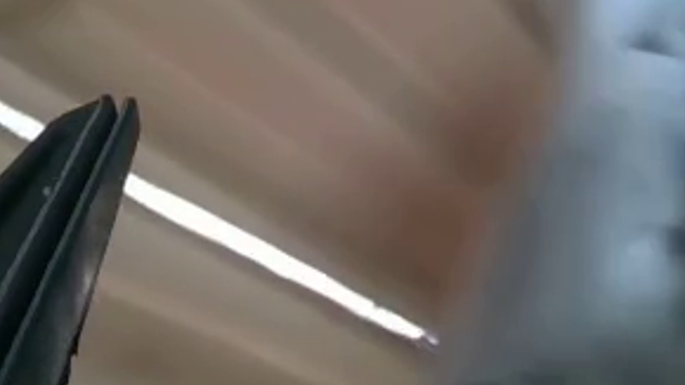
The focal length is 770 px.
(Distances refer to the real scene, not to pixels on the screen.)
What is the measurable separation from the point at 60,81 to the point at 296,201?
0.324 meters

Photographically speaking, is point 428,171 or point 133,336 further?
point 428,171

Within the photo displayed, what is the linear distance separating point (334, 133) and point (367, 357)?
0.329m

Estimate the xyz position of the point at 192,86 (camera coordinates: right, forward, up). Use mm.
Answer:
(-152, 795, 110)

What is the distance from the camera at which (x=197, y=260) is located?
84.5 cm

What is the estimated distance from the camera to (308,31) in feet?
2.713

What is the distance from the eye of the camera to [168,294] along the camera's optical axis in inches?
33.96

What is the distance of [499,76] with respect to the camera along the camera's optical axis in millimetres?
1049

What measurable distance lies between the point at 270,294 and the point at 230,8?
13.77 inches

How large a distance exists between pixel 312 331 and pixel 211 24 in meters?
0.428

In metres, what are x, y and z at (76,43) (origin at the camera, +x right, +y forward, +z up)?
(-0.237, 0.695, 0.134)

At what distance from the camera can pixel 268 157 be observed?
880 mm

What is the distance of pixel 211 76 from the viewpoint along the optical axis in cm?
79.8

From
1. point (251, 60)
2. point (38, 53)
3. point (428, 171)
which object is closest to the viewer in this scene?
point (38, 53)

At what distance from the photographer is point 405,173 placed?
39.28 inches

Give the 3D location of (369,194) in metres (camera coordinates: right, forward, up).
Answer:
(0.037, 1.004, -0.001)

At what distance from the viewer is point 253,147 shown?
86.4 centimetres

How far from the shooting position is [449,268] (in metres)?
1.152

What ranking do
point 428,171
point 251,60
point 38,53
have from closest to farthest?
1. point 38,53
2. point 251,60
3. point 428,171

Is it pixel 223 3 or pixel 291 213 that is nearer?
pixel 223 3

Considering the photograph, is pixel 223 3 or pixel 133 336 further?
pixel 133 336

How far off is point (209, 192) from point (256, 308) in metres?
0.187

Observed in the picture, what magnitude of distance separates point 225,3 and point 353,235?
1.203ft
